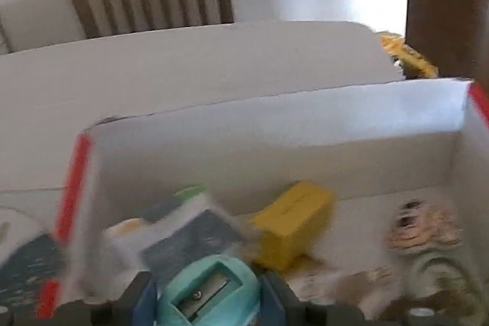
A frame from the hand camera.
With respect to the yellow block near (297, 218), the box near (381, 147) is positioned to the right in the frame.
Toward the yellow block near (297, 218), the box near (381, 147) must move in the image in this vertical direction: down.
